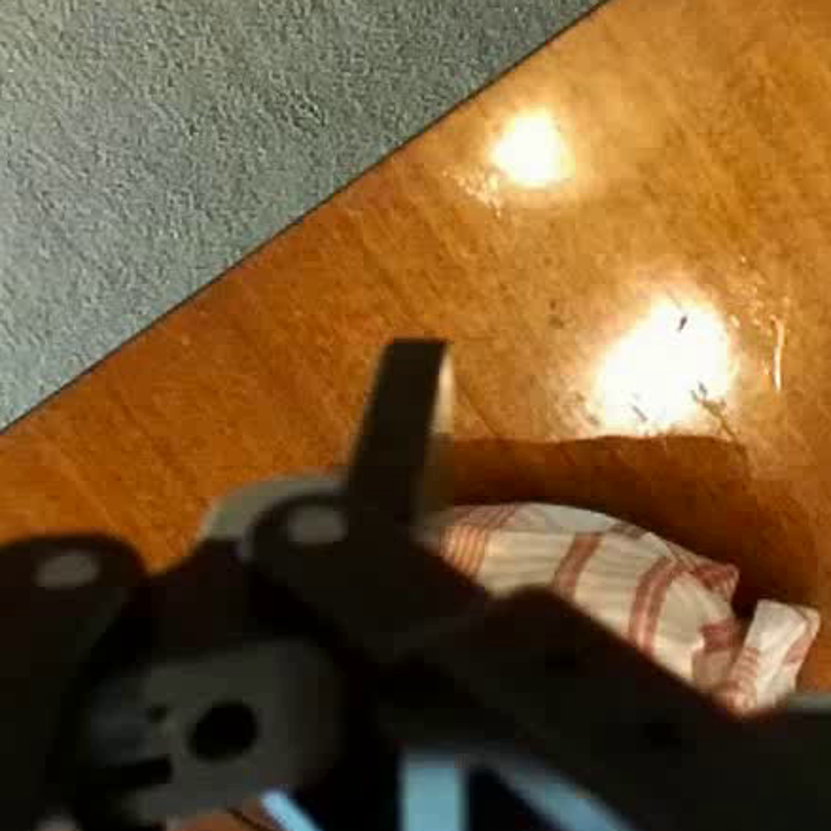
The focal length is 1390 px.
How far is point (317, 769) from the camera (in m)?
0.116
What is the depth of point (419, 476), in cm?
12.8
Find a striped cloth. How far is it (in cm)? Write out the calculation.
Pixel: (642, 582)
Endpoints: (469, 507), (798, 670)
Span in the image = √((798 - 469)² + (670 - 507)²) = 367 px
Physical span ≈ 12.9 cm
Distance from the camera = focal length × physical span / span in the image = 1390 × 12.9 / 367 = 48.9 cm
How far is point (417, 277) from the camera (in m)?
0.502
